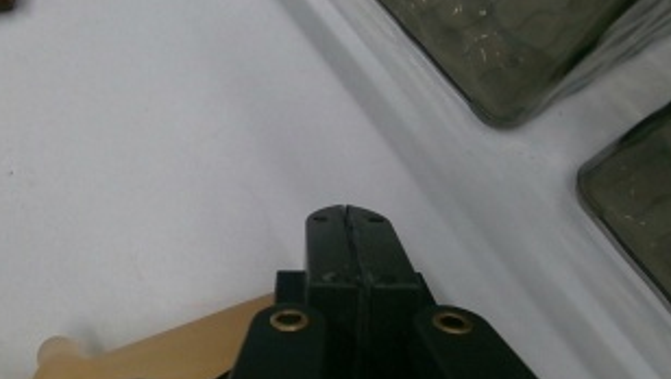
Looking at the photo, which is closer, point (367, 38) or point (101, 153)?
point (101, 153)

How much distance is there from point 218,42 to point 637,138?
12.2 cm

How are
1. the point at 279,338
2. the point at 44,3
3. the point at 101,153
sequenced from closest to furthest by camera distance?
the point at 279,338
the point at 101,153
the point at 44,3

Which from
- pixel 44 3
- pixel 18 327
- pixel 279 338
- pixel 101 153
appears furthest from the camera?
pixel 44 3

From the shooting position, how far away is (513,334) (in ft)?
0.42

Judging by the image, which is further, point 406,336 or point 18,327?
point 18,327

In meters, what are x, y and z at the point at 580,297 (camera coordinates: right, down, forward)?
(0.066, 0.030, 0.134)

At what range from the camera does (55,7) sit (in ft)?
0.51

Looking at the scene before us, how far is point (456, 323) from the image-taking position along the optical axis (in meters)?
0.07

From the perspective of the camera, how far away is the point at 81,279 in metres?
0.12

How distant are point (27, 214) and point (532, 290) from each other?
0.14 m

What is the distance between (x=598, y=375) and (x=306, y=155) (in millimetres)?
98

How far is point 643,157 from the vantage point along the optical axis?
120 millimetres

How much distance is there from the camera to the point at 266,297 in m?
0.11

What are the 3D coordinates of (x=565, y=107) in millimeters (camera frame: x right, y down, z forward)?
(73, -26, 158)

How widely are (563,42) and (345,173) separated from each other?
0.210 ft

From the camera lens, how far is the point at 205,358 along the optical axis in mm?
93

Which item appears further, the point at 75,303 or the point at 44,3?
the point at 44,3

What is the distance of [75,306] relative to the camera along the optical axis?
118mm

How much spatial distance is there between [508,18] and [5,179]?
14.5 centimetres

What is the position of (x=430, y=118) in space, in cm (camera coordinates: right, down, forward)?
(2.9, -2.2, 15.1)

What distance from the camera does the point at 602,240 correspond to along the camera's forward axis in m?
0.14

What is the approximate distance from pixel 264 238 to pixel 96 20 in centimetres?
9.6
